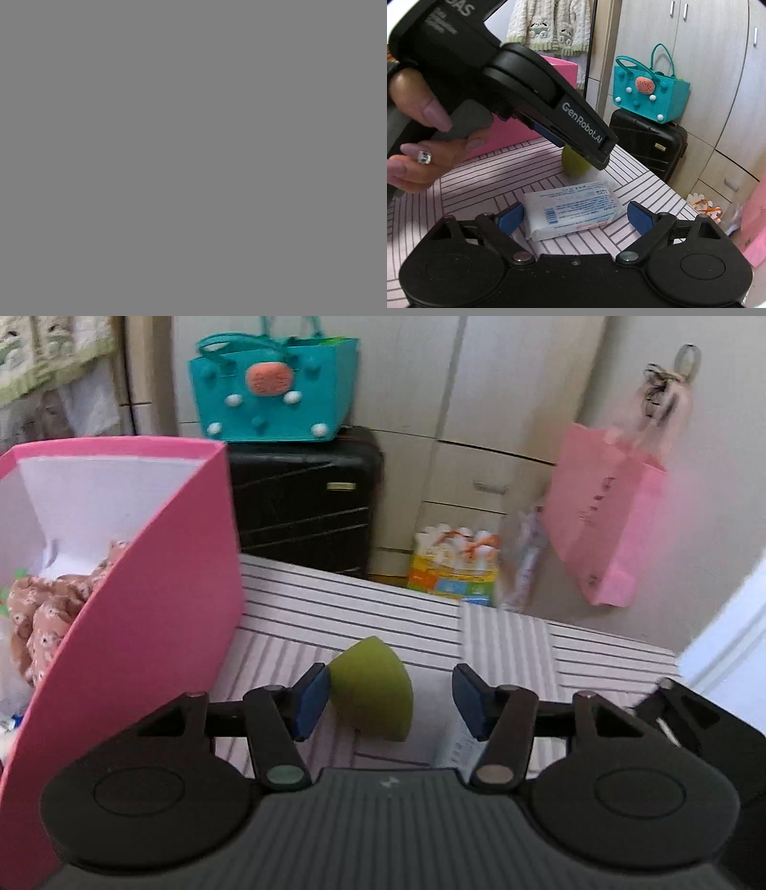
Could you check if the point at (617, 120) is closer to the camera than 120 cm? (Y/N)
Y
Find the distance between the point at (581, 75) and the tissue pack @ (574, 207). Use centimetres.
129.0 cm
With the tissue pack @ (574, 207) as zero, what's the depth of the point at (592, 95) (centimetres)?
118.3 cm
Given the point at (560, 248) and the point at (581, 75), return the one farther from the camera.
the point at (581, 75)
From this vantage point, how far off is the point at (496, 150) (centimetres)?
23.5 cm
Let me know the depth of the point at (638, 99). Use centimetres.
72.9 cm
